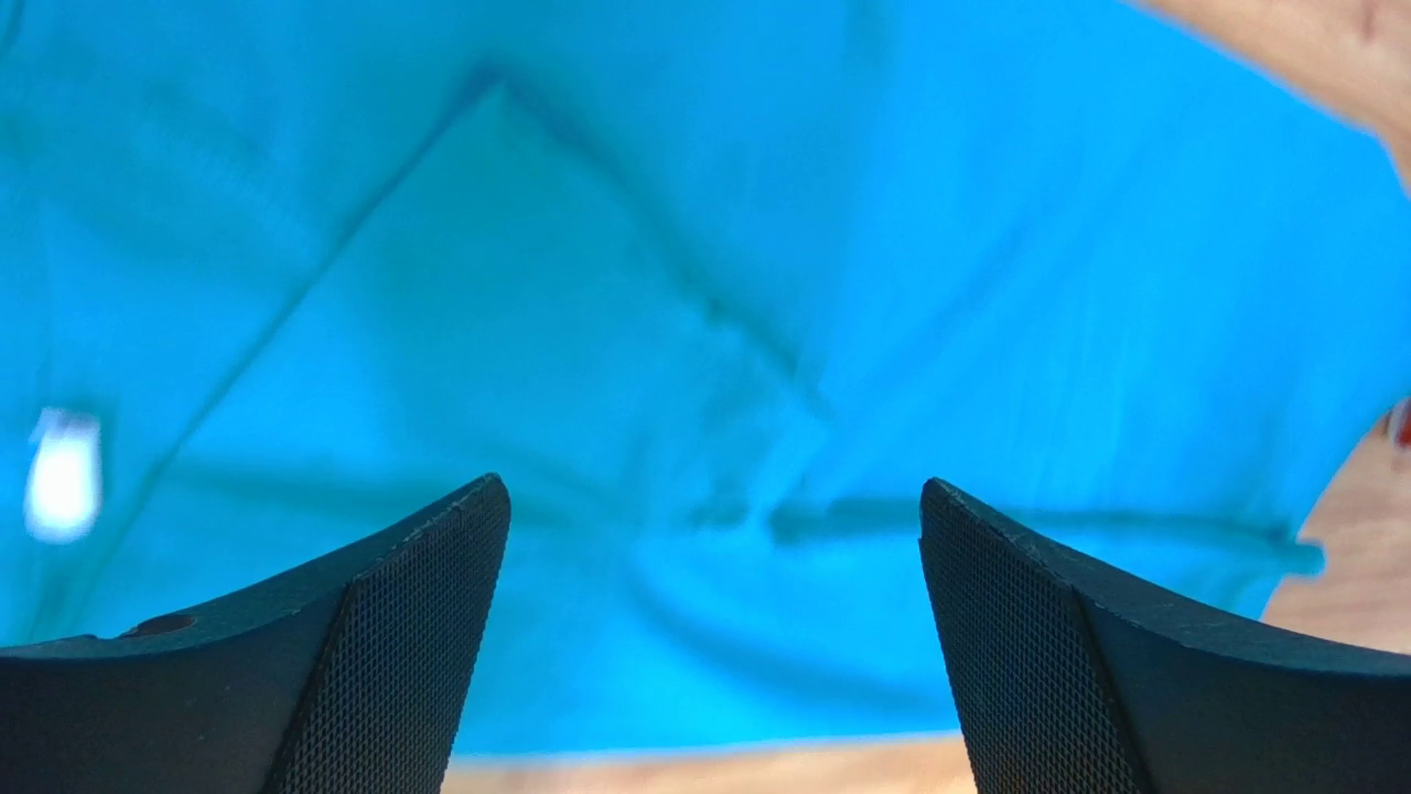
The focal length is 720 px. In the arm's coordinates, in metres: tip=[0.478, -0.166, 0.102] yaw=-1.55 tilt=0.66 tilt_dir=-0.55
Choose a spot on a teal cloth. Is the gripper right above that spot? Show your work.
Teal cloth: pixel (722, 263)
Spot straight below the gripper: (608, 379)
Error right in the image ≈ 0.037 m
Error up in the image ≈ 0.035 m
Image right, in the arm's axes = (cos(yaw), sin(yaw)) = (cos(-1.55), sin(-1.55)) = (0.021, -1.000)
Image up, in the arm's axes = (-sin(yaw), cos(yaw)) = (1.000, 0.021)
Move = error right · image right + error up · image up = 0.037 · (0.021, -1.000) + 0.035 · (1.000, 0.021) = (0.036, -0.036) m
Goal = tip + move = (0.478, -0.166) + (0.036, -0.036) = (0.514, -0.202) m
Distance to move = √(0.036² + (-0.036)²) = 0.051 m
Lined up (within 0.02 m)? 0.051 ≥ 0.02, so no
